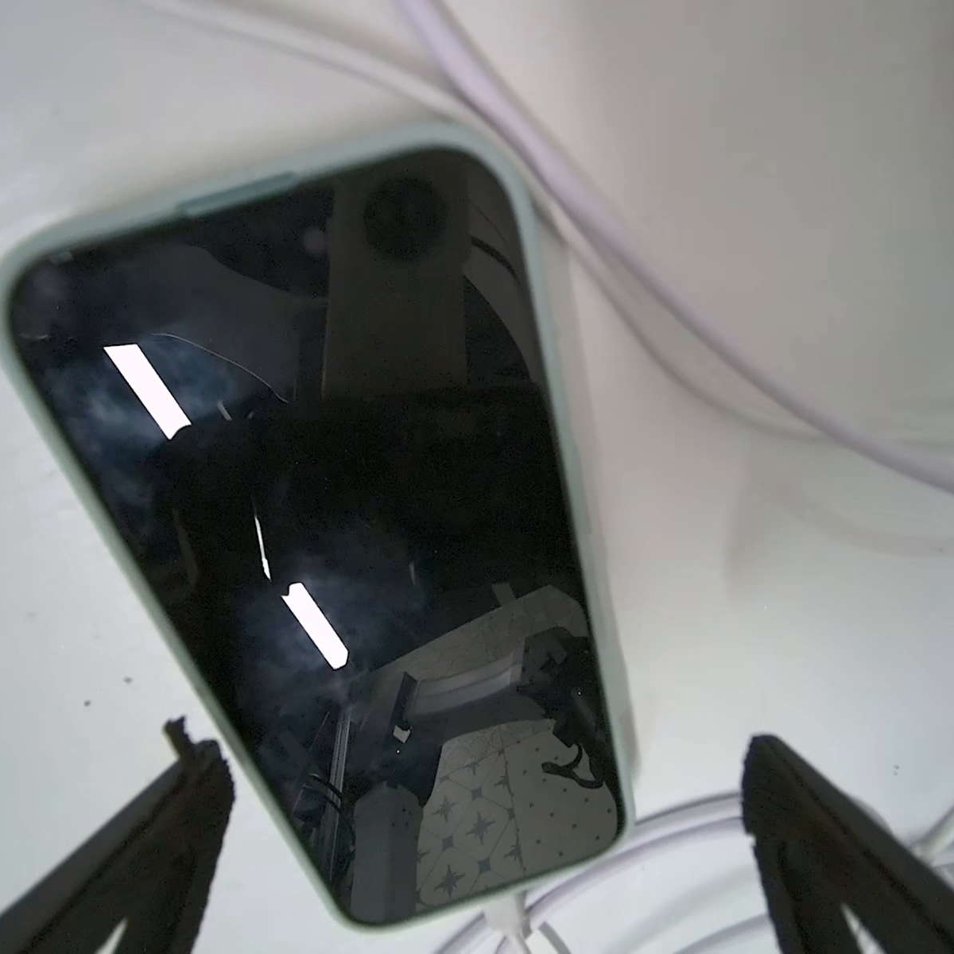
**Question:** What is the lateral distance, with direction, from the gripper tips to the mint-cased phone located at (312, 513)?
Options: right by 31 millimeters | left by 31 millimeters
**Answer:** left by 31 millimeters

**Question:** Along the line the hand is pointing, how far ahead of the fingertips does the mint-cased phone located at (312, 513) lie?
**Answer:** 17 millimeters

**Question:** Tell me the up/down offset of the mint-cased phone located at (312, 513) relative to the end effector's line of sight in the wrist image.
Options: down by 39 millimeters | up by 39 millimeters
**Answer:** up by 39 millimeters

